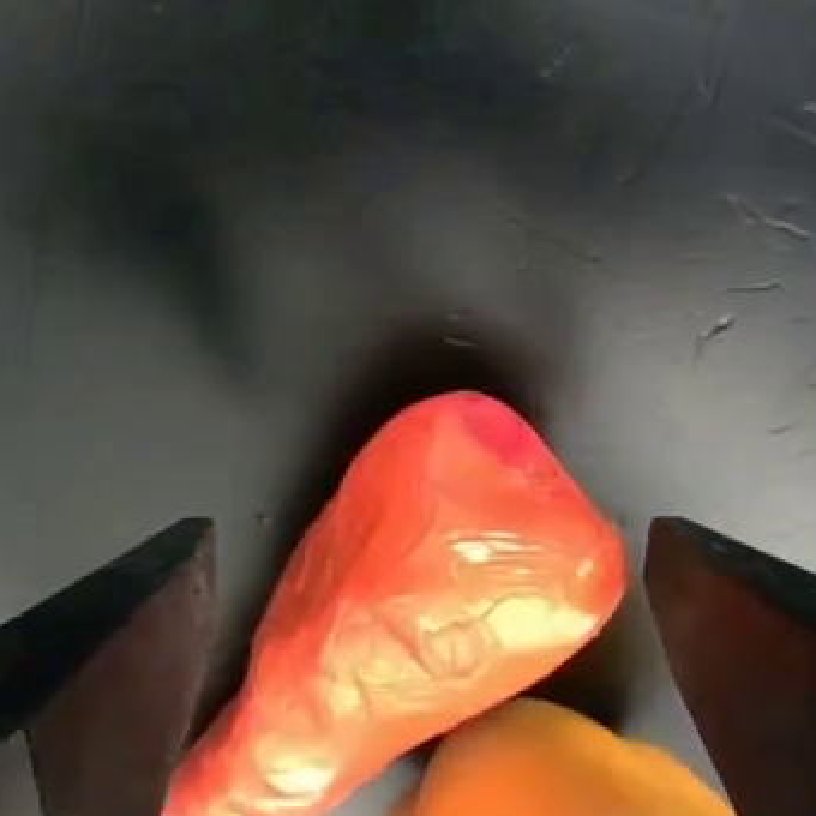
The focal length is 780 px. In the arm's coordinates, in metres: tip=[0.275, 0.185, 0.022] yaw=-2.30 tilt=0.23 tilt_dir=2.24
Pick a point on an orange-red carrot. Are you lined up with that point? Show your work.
Orange-red carrot: at (418, 610)
Going straight down, the gripper lands at: (453, 558)
Gap right in the picture ≈ -0.004 m
Gap up in the picture ≈ -0.001 m
Picture right, in the arm's axes = (cos(yaw), sin(yaw)) = (cos(-2.30), sin(-2.30)) = (-0.666, -0.746)
Picture up, in the arm's axes = (-sin(yaw), cos(yaw)) = (0.746, -0.666)
Move = gap right · picture right + gap up · picture up = -0.004 · (-0.666, -0.746) + (-0.001) · (0.746, -0.666) = (0.002, 0.004) m
New position = tip + move = (0.275, 0.185) + (0.002, 0.004) = (0.277, 0.189) m
Distance to move = √(0.002² + 0.004²) = 0.004 m
Lined up (within 0.02 m)? 0.004 < 0.02, so yes
